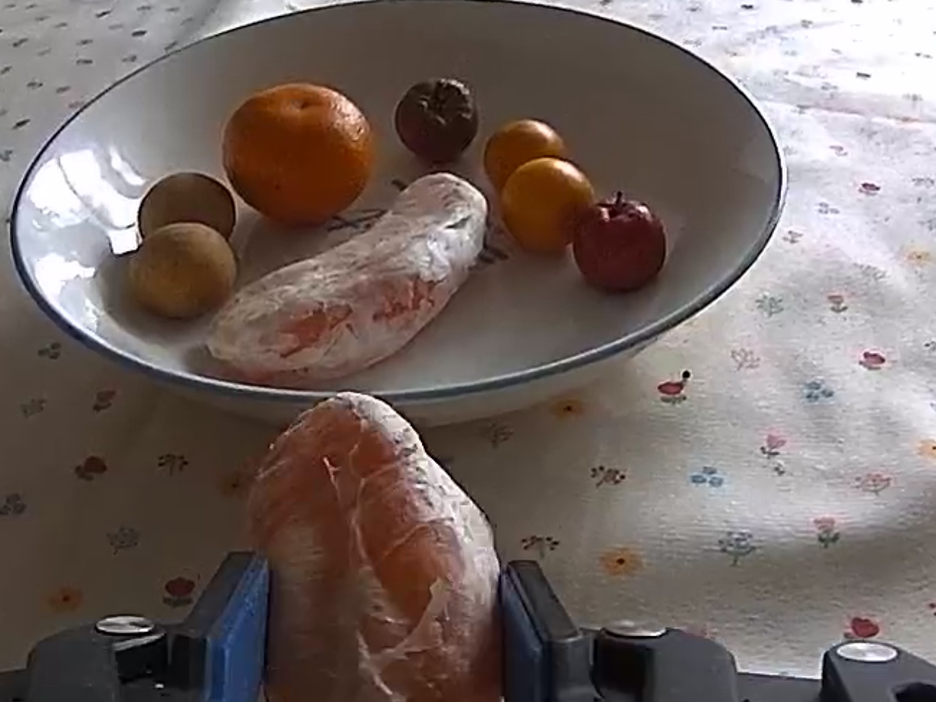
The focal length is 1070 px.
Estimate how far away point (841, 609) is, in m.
0.202
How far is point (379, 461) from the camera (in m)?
0.139
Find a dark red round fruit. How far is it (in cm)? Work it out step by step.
Pixel: (618, 240)
Edge pixels: (597, 201), (639, 286)
Apparent size = √((639 − 597)² + (286 − 201)²) = 95 px
Actual size ≈ 2.5 cm
Depth = focal length × actual size ÷ apparent size = 1070 × 2.5 ÷ 95 = 28.2 cm
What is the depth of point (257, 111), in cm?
30.3
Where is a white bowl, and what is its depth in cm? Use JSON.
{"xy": [642, 111], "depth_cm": 32.0}
